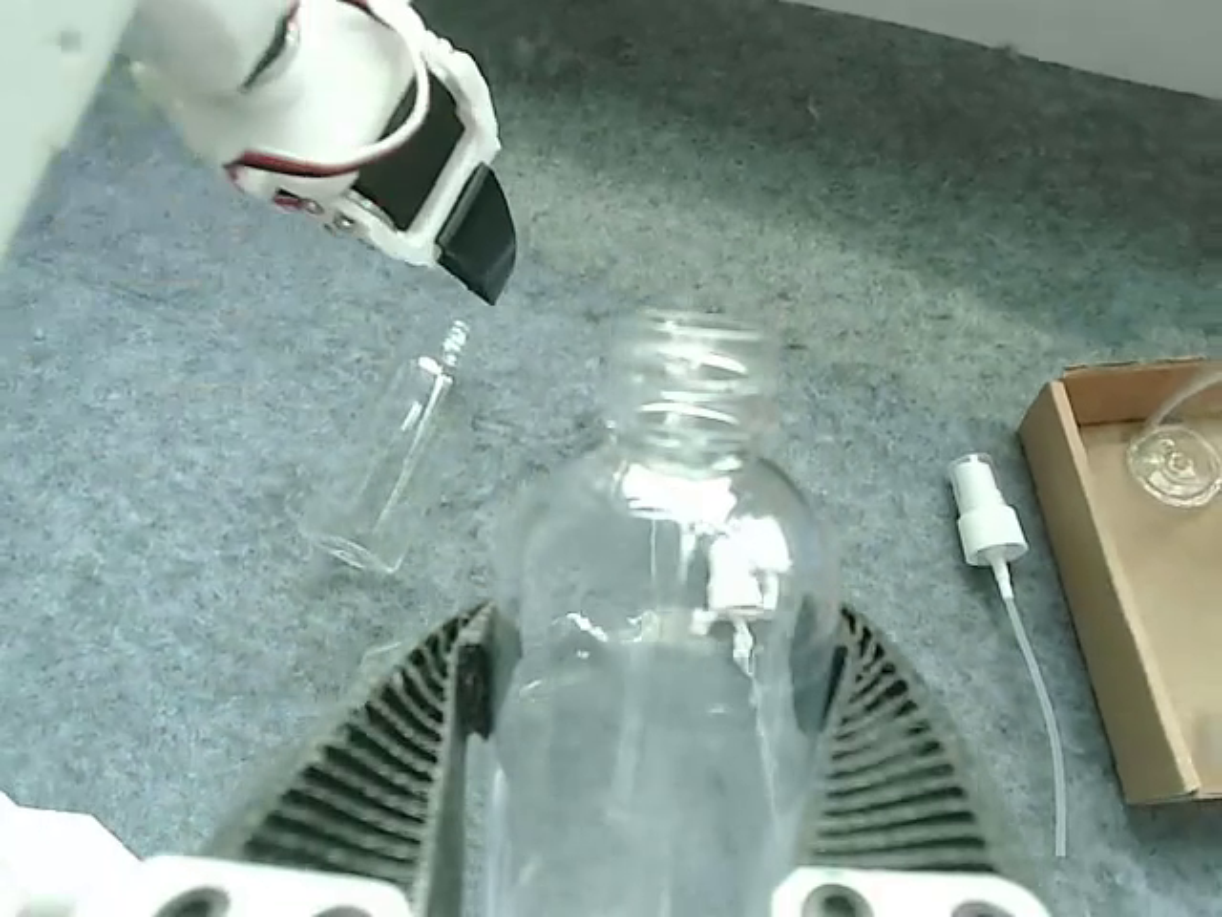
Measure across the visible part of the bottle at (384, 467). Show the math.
True span ≈ 12.2 cm
Edges: (341, 558), (455, 321)
Apparent span = √((455 - 341)² + (558 - 321)²) = 263 px
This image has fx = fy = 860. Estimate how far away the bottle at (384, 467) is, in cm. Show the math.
Depth = focal length × true span / apparent span = 860 × 12.2 / 263 = 39.9 cm
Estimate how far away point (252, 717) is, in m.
0.337
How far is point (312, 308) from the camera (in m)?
0.415
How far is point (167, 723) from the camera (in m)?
0.338
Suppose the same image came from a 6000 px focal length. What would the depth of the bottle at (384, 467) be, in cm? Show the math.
Depth = focal length × true span / apparent span = 6000 × 12.2 / 263 = 278.3 cm
